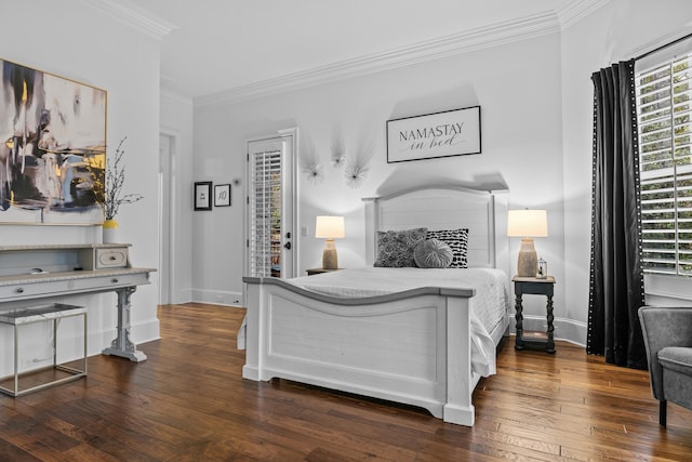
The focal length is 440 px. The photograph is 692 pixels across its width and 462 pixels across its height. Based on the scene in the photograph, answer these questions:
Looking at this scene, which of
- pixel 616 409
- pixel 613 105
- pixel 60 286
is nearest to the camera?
pixel 616 409

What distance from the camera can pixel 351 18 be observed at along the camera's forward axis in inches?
160

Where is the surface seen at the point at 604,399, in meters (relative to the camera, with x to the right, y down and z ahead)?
(1.49, 0.97, 2.54)

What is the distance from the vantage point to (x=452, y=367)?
7.34 feet

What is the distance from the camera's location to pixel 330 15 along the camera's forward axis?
3992mm

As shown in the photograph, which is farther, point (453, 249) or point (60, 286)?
point (453, 249)

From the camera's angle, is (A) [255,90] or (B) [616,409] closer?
(B) [616,409]

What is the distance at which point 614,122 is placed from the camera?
3336 millimetres

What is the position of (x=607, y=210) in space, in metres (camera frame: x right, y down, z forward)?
(1.99, -0.16, 3.36)

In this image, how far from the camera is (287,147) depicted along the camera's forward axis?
5.50 metres

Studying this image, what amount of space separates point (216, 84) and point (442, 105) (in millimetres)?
2966

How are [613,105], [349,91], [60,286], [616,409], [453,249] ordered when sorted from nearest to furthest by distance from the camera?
[616,409], [60,286], [613,105], [453,249], [349,91]

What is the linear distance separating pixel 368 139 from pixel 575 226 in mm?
2302

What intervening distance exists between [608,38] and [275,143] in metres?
3.65

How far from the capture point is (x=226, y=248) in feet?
19.5

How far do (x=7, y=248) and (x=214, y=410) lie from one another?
171 centimetres

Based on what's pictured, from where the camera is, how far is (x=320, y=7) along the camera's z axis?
384 cm

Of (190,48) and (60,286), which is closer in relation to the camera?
(60,286)

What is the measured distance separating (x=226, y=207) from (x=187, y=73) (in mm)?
1740

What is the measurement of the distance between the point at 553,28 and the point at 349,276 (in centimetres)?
298

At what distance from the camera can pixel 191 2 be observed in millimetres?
3740

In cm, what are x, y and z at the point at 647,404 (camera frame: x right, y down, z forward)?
(168, 96, 246)

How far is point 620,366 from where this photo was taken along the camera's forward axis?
3211 millimetres
